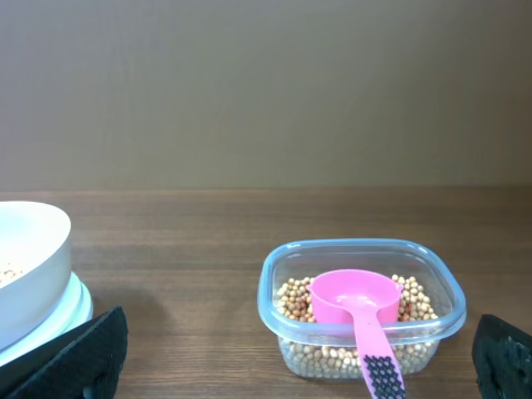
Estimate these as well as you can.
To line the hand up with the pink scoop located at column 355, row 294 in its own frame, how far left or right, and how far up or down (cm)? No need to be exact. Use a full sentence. The in-plane displacement from the gripper axis to the pink scoop located at column 355, row 294 amounts to 5 cm to the right and 14 cm down.
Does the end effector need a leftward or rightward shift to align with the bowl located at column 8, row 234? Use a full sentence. In this image, the bowl located at column 8, row 234 sits on the gripper's left.
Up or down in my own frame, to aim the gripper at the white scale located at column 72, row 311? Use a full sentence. In the gripper's frame, pointing straight at the white scale located at column 72, row 311 requires the gripper to move down.
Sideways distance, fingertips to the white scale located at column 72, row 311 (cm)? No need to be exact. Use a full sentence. The arm's lateral step to align the jaws with the white scale located at column 72, row 311 is 20 cm to the left.
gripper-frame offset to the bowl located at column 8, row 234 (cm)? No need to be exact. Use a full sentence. The hand-frame displacement from the fingertips to the bowl located at column 8, row 234 is 29 cm to the left, 10 cm down and 23 cm forward.
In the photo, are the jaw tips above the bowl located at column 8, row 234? No.
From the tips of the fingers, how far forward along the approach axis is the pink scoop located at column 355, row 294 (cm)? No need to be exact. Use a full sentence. The approach depth from the fingertips to the pink scoop located at column 355, row 294 is about 19 cm.
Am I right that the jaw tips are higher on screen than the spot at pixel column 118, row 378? Yes.
